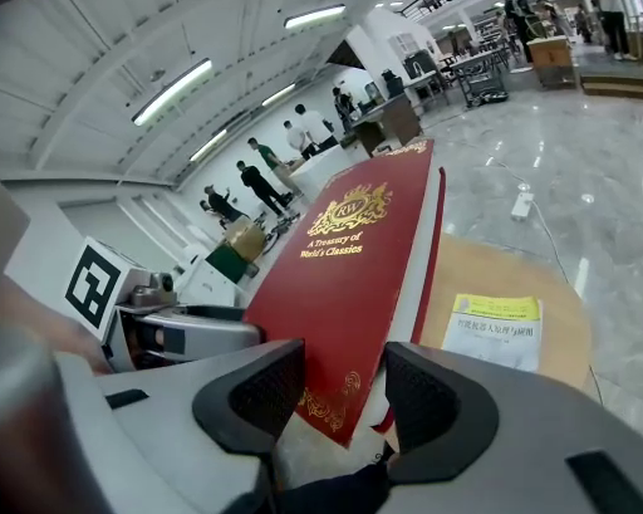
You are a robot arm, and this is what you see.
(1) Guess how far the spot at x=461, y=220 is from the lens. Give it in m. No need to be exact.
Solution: 1.00m
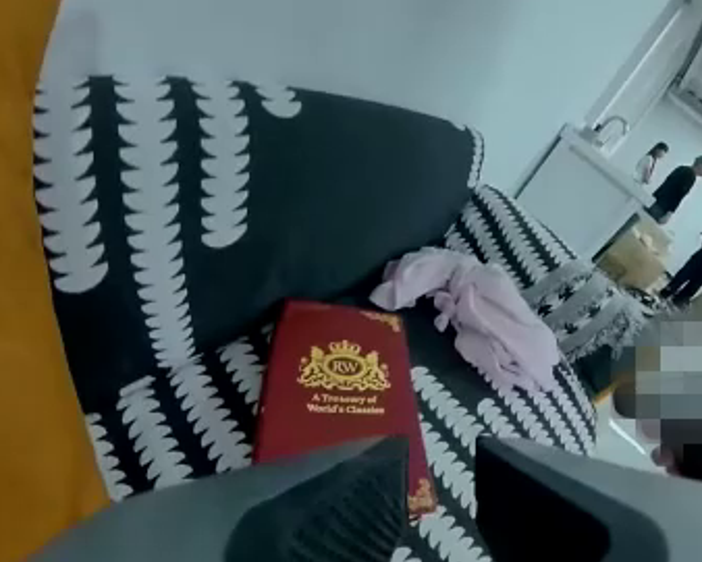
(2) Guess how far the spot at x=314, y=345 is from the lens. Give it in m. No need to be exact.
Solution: 0.39m
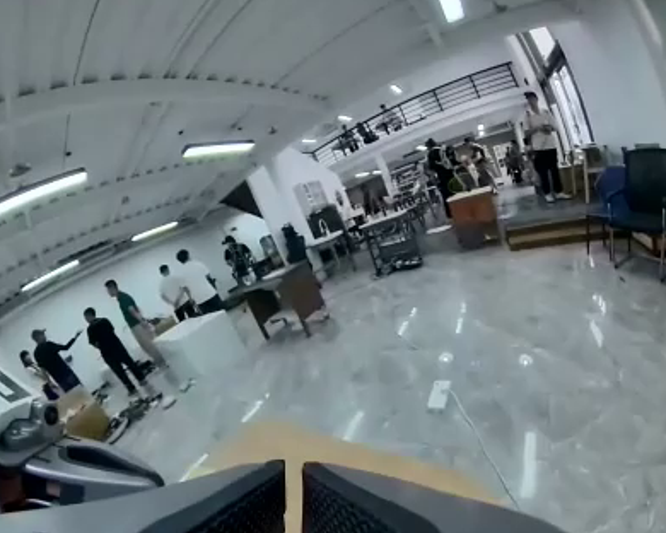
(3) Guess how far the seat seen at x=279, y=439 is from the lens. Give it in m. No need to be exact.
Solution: 0.72m
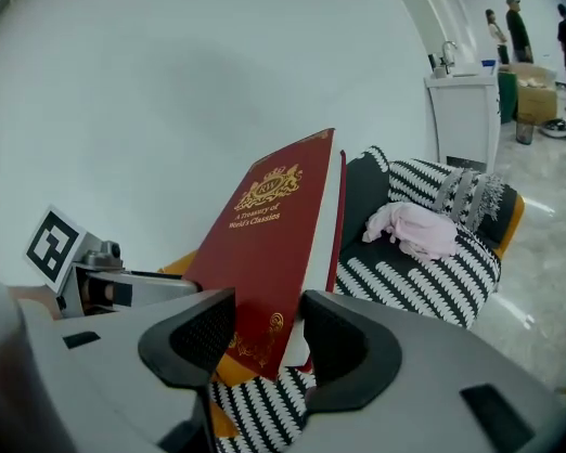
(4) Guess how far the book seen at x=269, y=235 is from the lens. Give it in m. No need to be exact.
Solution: 0.14m
